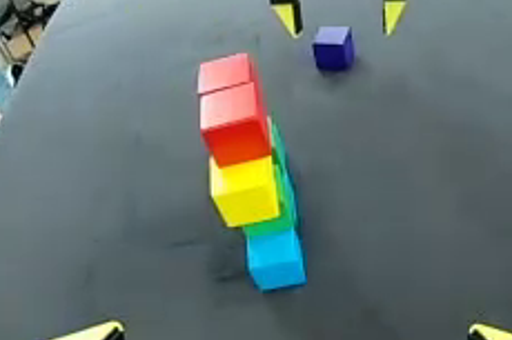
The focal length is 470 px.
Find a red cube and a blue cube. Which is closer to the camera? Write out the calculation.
Red cube: at (234, 118), depth ≈ 23.6 cm
Blue cube: at (274, 252), depth ≈ 28.0 cm
Comparison: 23.6 < 28.0
Answer: red cube
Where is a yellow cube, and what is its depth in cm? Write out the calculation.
Location: (243, 190)
Edge pixels: (212, 194), (277, 189)
Size in the image = √((277 - 212)² + (194 - 189)²) = 65 px
True size ≈ 3.4 cm
Distance from the camera = focal length · true size / size in the image = 470 · 3.4 / 65 = 24.6 cm
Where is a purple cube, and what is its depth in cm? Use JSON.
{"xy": [332, 45], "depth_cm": 41.6}
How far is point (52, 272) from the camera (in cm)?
34.0
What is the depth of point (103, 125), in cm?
45.6
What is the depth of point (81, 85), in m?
0.521
